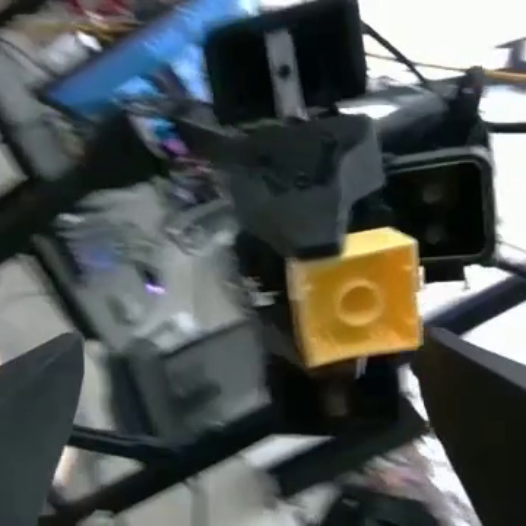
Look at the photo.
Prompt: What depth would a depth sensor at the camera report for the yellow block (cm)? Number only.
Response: 12.5

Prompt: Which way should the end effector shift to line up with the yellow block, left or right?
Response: right

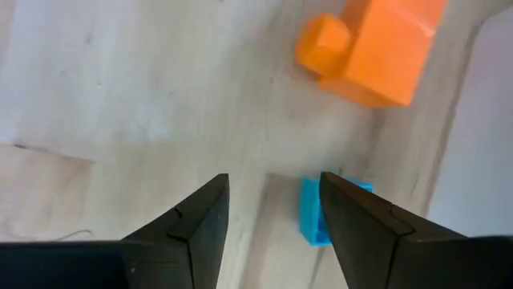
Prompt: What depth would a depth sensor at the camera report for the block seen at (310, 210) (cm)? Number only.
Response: 13.8

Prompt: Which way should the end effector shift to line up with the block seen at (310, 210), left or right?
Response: right

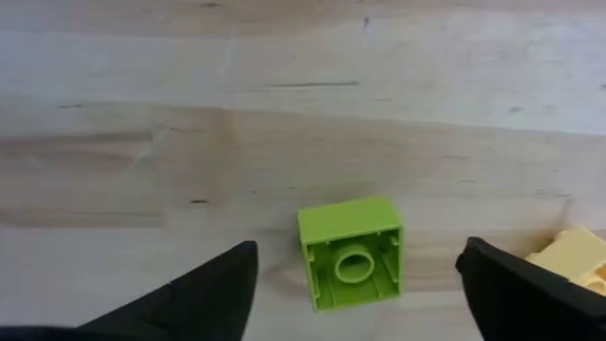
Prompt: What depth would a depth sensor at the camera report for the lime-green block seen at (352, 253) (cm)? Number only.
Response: 10.8

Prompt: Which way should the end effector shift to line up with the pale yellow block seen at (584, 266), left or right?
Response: right

